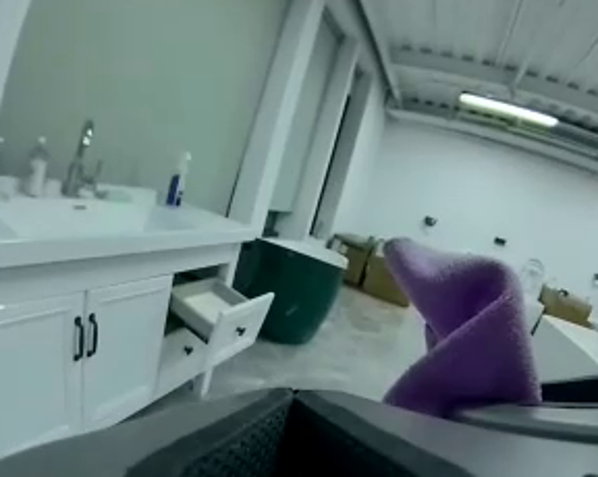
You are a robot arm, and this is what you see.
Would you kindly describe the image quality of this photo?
Somewhat blurry, with a greenish tint
How far into the scene is the cloth near <470, 334>, counting from the camera?
Approximately 0.12m.
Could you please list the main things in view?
In view are a white vanity with a sink, faucet and open drawer, some bottles, a dark green tub-like object, cardboard boxes, a purple cloth, a ceiling light and part of the gripper.
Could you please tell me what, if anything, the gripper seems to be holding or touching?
Apparently a purple cloth
